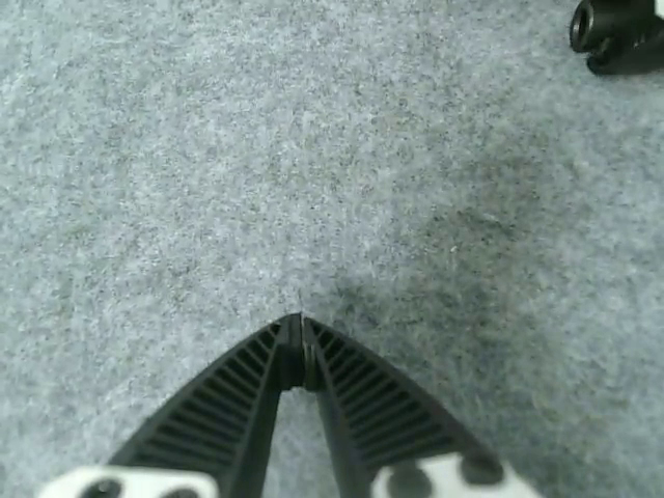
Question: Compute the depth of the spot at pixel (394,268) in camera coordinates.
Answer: The camera is 16.6 centimeters from the spot at pixel (394,268).

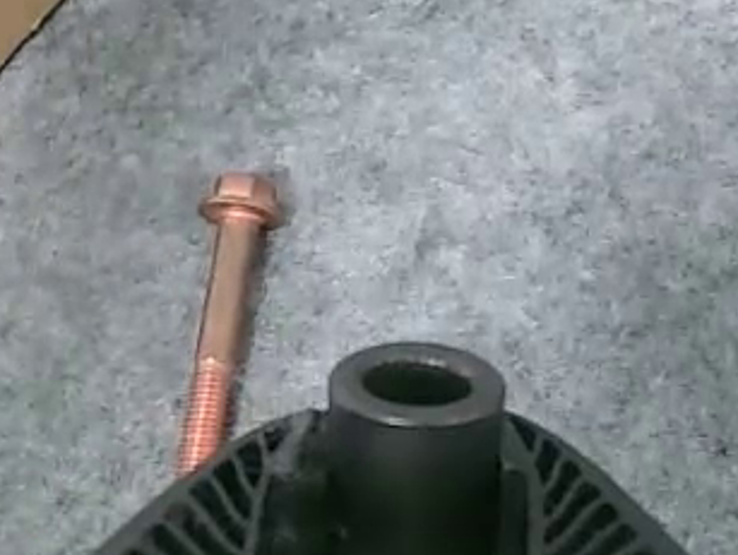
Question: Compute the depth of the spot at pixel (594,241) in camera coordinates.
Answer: The camera is 24.5 centimeters from the spot at pixel (594,241).

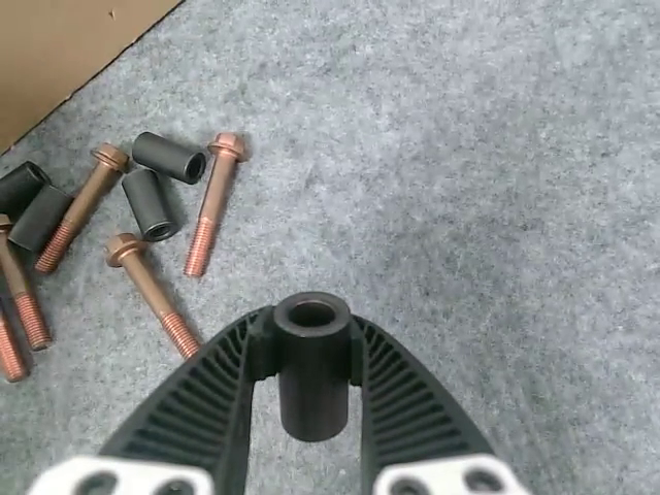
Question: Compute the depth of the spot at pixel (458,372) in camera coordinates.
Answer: The camera is 21.2 centimeters from the spot at pixel (458,372).

